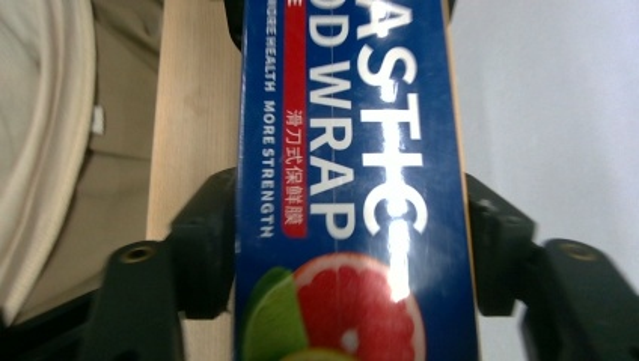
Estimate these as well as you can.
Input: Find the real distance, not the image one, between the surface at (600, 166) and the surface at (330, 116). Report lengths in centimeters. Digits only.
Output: 18
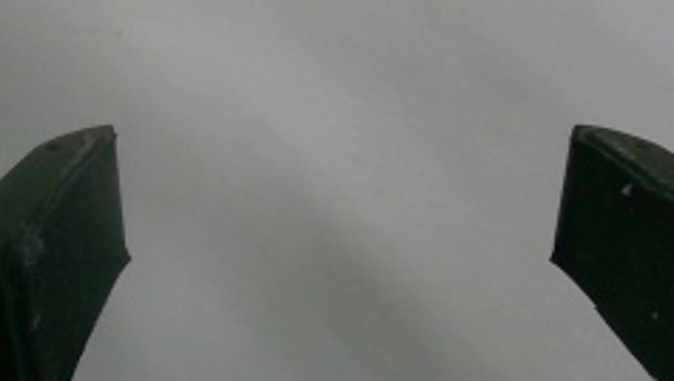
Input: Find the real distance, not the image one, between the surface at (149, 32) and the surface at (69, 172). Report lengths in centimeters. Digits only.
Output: 10
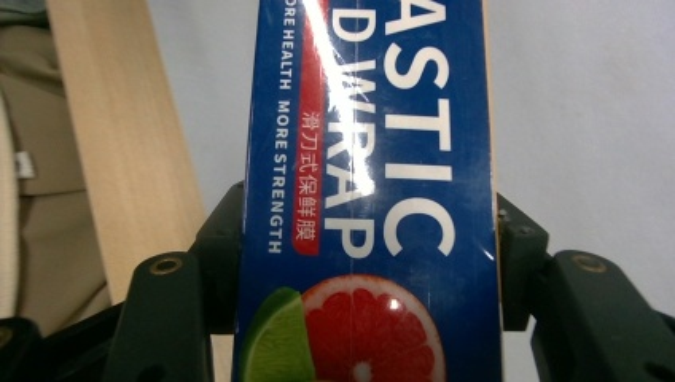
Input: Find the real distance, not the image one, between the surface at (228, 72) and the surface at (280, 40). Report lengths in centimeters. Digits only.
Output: 12
